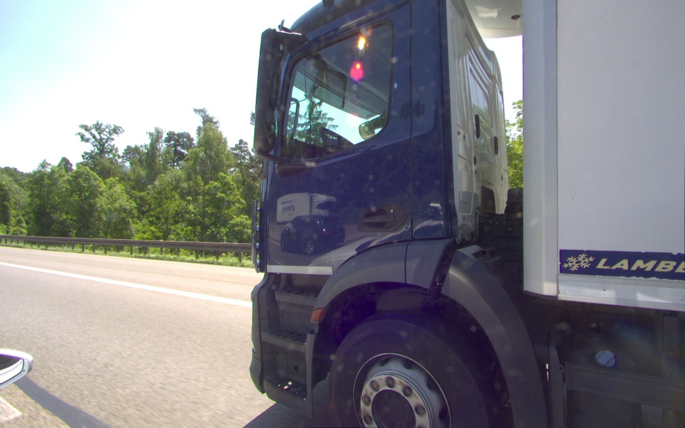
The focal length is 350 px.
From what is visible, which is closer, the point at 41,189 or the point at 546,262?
the point at 546,262

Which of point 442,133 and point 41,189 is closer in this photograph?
point 442,133

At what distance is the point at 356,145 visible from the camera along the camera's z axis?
230 centimetres

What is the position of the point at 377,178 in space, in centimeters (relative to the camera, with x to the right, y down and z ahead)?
(20, -23, 201)

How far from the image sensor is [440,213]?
1822mm

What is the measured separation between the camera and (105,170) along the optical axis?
5311 centimetres

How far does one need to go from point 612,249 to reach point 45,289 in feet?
34.4

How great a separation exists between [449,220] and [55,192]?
56.4 metres

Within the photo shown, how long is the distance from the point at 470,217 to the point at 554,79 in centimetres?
68

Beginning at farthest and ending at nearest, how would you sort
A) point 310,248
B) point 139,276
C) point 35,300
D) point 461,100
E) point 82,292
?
point 139,276 > point 82,292 > point 35,300 > point 310,248 > point 461,100

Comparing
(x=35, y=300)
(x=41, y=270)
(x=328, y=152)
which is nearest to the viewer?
(x=328, y=152)

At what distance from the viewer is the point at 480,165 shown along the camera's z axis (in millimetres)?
1834

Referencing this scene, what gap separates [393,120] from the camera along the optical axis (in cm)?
209

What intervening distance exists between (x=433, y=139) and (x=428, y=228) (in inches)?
17.8

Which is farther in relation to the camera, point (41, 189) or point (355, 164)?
point (41, 189)

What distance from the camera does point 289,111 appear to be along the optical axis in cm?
200

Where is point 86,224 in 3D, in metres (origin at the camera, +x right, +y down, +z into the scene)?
(-37.89, 0.56, 51.79)

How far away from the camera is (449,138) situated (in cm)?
179

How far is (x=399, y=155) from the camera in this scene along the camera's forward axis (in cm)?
194

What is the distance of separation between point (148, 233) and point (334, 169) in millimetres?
32864

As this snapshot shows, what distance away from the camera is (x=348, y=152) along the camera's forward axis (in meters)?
2.19

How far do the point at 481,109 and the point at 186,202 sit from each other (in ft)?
137

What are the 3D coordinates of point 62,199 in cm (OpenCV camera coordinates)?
(-3393, -238, 4233)
